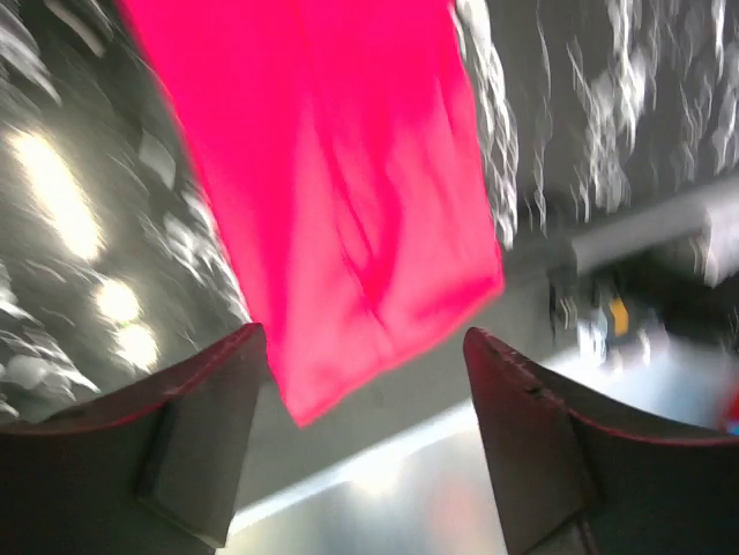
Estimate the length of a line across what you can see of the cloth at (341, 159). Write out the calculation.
Physical size: about 19.6 cm
Endpoints: (213, 212), (474, 105)
Size in pixels = sqrt((474 - 213)^2 + (212 - 105)^2) = 282 px
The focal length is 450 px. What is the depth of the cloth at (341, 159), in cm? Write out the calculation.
Distance from the camera = focal length * physical size / size in pixels = 450 * 19.6 / 282 = 31.3 cm
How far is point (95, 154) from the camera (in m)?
0.249
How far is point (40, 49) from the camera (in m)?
0.225
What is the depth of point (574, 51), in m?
0.338
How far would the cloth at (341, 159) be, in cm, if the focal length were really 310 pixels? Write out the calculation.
Distance from the camera = focal length * physical size / size in pixels = 310 * 19.6 / 282 = 21.5 cm
